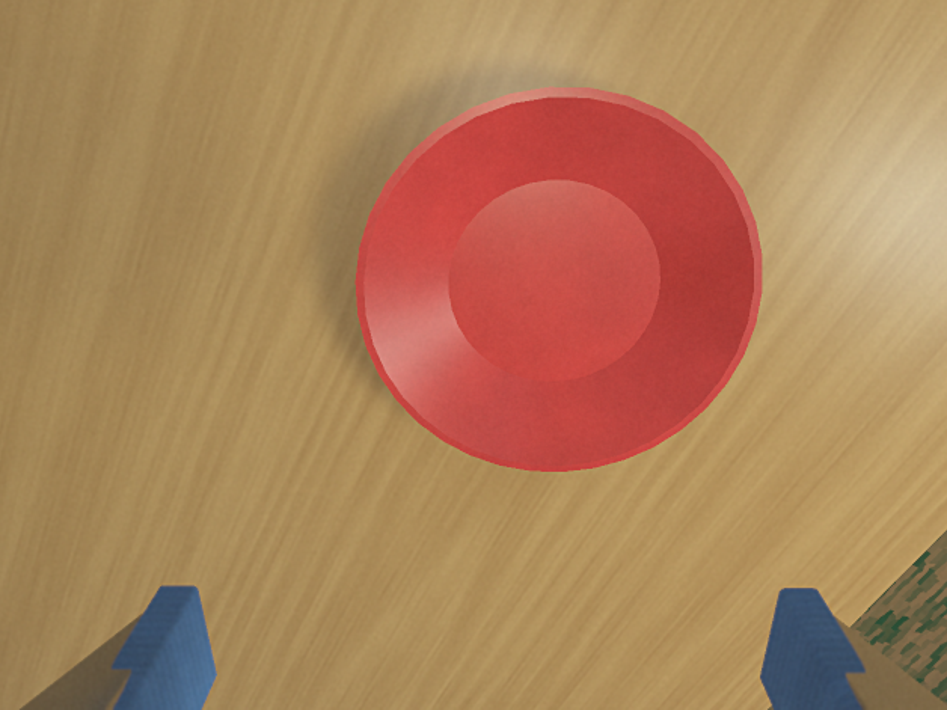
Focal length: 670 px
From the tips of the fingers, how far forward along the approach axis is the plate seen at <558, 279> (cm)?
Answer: Approx. 15.8 cm.
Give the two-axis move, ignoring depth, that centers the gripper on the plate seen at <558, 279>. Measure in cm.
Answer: Right by 2.6 cm, up by 1.3 cm.
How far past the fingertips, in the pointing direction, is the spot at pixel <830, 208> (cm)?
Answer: Approx. 15.9 cm.
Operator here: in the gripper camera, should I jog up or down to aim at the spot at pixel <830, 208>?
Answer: Up.
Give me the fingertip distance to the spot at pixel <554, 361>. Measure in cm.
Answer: Approx. 16.1 cm.
